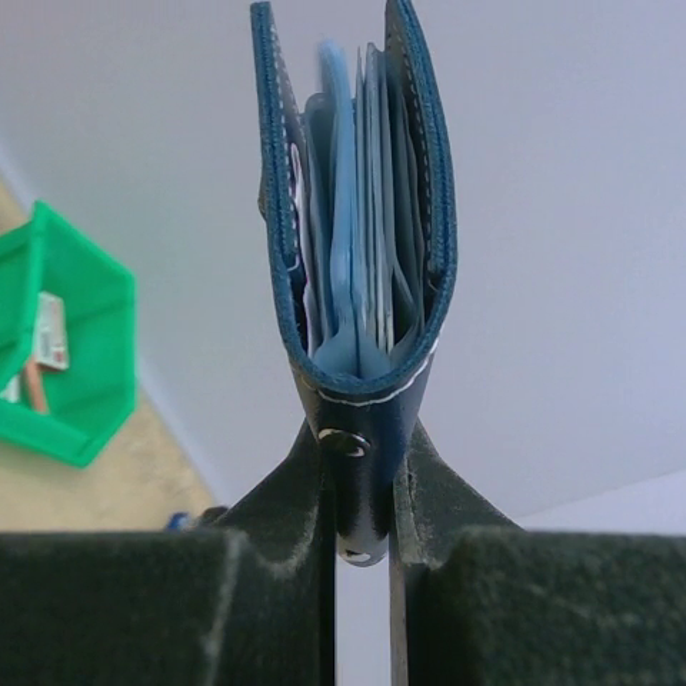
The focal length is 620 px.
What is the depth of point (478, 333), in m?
0.655
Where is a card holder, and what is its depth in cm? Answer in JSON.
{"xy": [362, 403], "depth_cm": 7.6}
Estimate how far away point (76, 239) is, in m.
0.518
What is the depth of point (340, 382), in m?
0.075
